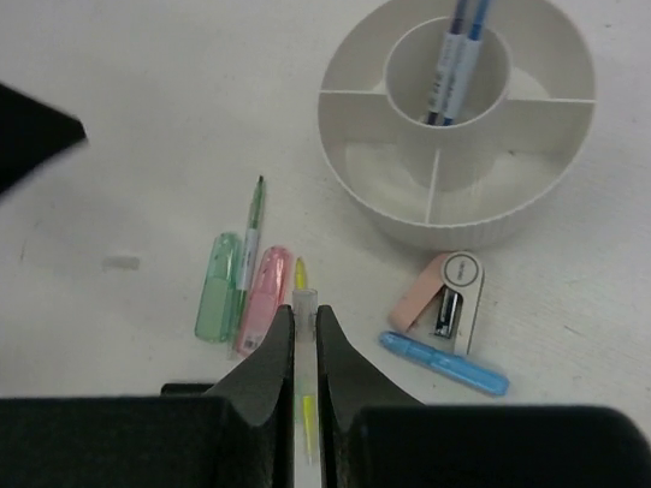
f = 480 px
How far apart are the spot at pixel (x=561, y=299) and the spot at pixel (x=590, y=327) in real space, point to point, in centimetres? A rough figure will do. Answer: Around 2 centimetres.
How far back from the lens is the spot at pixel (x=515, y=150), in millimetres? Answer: Maybe 302 millimetres.
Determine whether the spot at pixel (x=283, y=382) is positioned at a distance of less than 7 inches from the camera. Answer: yes
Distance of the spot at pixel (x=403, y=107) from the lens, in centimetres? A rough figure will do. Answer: Close to 27 centimetres.
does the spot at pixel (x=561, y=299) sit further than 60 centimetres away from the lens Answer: no
